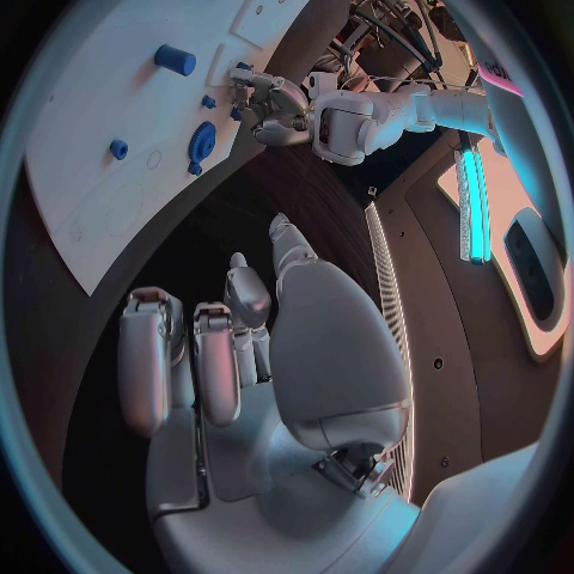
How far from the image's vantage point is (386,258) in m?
1.69

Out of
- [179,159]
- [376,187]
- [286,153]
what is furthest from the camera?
[376,187]

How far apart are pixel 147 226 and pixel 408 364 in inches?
60.28

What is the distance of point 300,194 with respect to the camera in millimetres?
1359

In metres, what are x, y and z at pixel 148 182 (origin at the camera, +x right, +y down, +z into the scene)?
(-0.178, -0.112, 0.152)

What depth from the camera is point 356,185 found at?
7.637 ft

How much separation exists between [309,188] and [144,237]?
62.81 inches

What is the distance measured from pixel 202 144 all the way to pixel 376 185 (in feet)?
9.66

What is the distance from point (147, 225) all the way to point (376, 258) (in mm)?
2193

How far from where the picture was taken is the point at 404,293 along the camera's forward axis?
4.262 feet

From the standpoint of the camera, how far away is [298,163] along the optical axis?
1.64m

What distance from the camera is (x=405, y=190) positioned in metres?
1.84

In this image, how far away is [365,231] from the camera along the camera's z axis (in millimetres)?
2145

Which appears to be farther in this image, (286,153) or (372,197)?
(372,197)

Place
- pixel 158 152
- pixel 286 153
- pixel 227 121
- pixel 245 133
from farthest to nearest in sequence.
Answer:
pixel 286 153
pixel 245 133
pixel 227 121
pixel 158 152

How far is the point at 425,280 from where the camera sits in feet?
3.80

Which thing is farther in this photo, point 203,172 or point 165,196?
point 203,172

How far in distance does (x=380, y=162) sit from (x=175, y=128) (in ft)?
9.94

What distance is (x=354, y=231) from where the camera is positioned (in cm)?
184.7

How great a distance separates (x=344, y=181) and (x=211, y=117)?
2699 millimetres

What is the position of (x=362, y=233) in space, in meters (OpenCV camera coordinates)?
(1.115, -0.598, 2.031)

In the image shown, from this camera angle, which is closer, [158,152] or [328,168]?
[158,152]

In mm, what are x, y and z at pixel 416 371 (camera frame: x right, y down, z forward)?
(1015, 509, 905)
